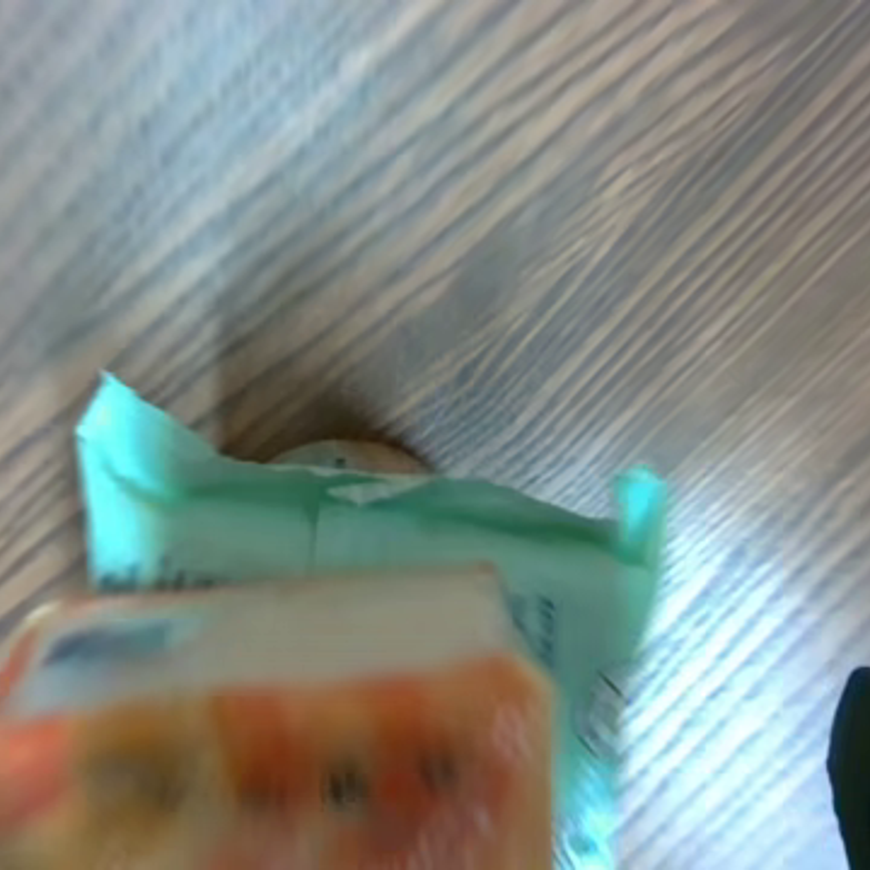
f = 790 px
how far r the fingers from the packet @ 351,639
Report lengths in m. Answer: 0.019 m, roughly.
